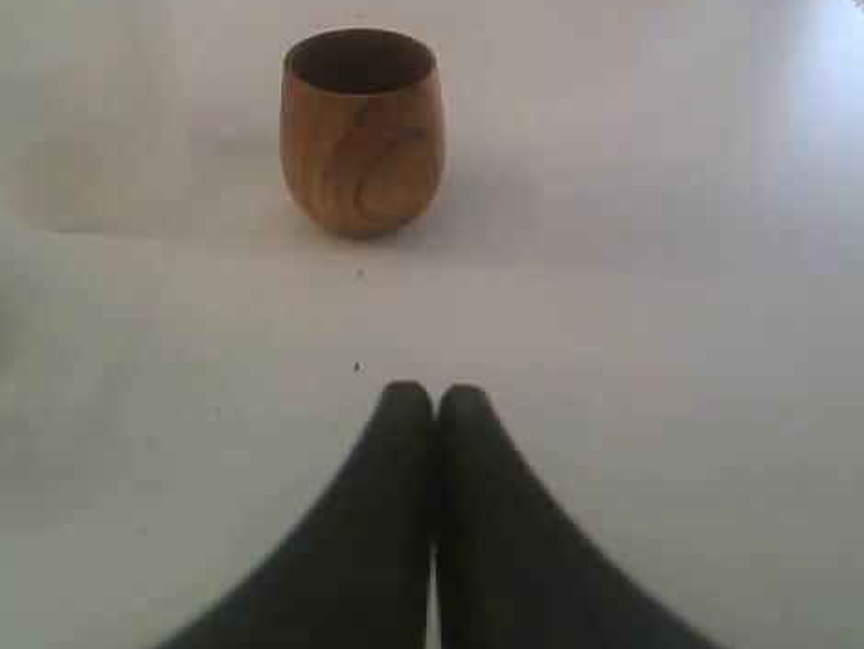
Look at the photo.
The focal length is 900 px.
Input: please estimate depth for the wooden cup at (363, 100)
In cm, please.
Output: 37.5 centimetres.
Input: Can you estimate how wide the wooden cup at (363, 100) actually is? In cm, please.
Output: 7.2 centimetres.
